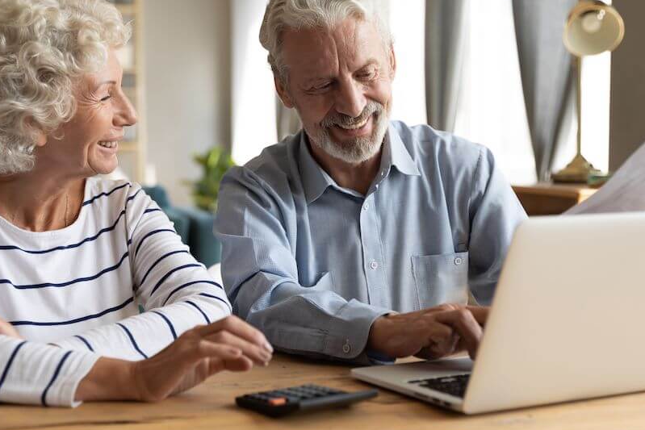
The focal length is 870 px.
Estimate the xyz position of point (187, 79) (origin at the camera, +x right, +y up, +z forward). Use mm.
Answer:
(-1226, 1234, 7877)

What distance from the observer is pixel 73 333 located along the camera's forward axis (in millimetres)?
1532

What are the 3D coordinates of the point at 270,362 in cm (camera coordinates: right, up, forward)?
(-8, -24, 138)

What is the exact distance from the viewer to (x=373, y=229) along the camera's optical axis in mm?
1768

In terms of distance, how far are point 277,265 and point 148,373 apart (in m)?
0.51

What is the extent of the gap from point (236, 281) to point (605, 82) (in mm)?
2546

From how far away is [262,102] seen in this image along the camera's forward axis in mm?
7420

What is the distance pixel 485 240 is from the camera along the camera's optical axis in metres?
1.79

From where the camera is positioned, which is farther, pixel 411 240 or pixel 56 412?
pixel 411 240

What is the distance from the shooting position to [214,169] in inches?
286

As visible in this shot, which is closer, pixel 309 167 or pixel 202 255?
pixel 309 167

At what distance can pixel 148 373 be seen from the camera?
1.12 meters

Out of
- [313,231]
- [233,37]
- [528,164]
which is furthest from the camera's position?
[233,37]

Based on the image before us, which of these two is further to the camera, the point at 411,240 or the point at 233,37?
the point at 233,37

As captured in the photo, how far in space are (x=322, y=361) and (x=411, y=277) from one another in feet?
1.48

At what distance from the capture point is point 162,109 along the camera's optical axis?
7.82 metres

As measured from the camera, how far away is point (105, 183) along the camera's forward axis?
5.67 feet

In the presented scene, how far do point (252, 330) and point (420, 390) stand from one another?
234 mm

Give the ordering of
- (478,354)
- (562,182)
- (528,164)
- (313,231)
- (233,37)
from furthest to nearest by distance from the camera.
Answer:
1. (233,37)
2. (528,164)
3. (562,182)
4. (313,231)
5. (478,354)

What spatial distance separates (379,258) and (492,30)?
2.83 metres

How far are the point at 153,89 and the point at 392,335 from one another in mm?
6755

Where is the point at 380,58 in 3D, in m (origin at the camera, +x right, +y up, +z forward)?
(0.12, 0.32, 1.76)

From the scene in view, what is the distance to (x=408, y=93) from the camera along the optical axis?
17.0 feet
